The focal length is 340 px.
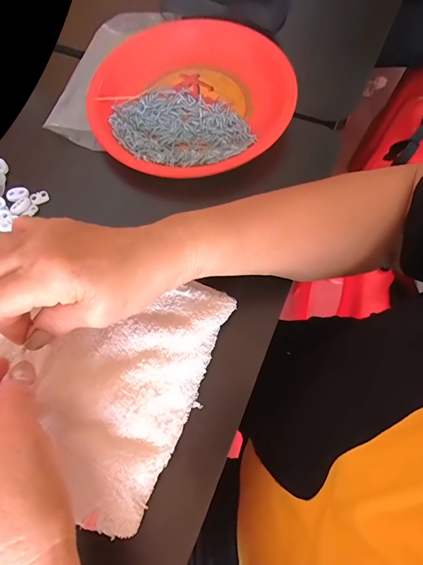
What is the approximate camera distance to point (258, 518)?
0.944ft

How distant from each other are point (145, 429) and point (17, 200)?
268 millimetres

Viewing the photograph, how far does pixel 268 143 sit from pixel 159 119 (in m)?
0.130

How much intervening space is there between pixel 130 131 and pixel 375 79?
1.505 m

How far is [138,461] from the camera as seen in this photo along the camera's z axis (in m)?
0.235

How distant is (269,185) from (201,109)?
0.398 ft

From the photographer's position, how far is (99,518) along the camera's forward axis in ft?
0.744

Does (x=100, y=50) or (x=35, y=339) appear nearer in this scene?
(x=35, y=339)

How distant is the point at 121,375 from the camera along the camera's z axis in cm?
26.3

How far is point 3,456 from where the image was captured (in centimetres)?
17.0

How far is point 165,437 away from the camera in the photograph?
0.247 metres

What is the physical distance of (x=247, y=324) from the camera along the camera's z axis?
297 mm

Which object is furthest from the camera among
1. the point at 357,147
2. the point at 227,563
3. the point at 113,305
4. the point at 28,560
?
the point at 357,147

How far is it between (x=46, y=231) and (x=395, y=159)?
813 millimetres

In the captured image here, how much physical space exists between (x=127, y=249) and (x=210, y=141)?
213 millimetres

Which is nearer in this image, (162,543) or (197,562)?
(162,543)

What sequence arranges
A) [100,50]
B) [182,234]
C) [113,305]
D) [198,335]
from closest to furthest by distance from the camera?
[113,305] → [182,234] → [198,335] → [100,50]

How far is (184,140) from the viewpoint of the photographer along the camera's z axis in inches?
14.96

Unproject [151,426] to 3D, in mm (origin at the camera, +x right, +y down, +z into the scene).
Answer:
(-43, 104, 248)

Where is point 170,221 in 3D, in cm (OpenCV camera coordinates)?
(-3.0, -4.5, 25.2)

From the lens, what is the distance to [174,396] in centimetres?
25.8

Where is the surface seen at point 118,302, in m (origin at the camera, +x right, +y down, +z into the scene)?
(-0.059, 0.013, 0.217)

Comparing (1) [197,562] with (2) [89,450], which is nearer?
(2) [89,450]
